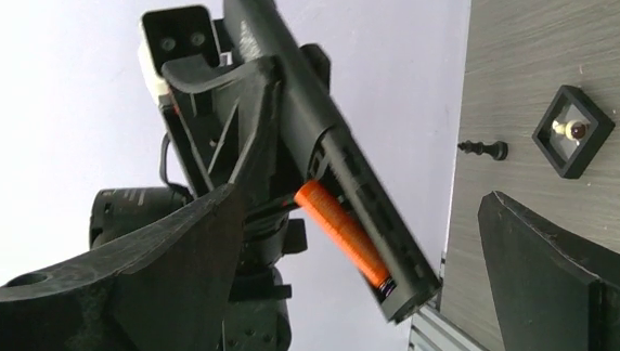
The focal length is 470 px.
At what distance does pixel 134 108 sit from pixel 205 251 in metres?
0.593

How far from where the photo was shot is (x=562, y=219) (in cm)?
45.5

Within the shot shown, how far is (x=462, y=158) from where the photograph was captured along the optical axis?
665 mm

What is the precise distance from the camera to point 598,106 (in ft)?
1.360

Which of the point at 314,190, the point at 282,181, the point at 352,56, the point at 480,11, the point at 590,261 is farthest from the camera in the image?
the point at 352,56

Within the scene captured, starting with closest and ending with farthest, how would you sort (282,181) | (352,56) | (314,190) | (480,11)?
1. (314,190)
2. (282,181)
3. (480,11)
4. (352,56)

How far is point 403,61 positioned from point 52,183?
52.5cm

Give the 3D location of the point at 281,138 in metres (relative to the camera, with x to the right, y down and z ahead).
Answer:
(-0.011, -0.015, 0.193)

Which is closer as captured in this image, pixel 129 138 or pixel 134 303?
pixel 134 303

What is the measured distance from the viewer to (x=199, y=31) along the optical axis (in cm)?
30.1

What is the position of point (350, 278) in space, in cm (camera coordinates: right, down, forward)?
(6.6, 16.1, 74.2)

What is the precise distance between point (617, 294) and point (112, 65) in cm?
68.8

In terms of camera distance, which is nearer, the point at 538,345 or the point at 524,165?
the point at 538,345

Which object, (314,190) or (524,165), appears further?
(524,165)

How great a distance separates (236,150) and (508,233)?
0.139m

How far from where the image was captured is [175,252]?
104 mm

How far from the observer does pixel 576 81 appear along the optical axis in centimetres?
44.6

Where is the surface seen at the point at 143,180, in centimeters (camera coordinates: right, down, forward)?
(-22.4, 0.5, 67.5)

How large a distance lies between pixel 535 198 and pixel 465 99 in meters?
0.222

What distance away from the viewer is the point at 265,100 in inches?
6.88

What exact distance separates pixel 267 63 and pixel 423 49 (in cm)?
62.0

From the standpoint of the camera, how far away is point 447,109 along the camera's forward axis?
2.445 feet

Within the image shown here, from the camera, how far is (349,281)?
0.741 meters
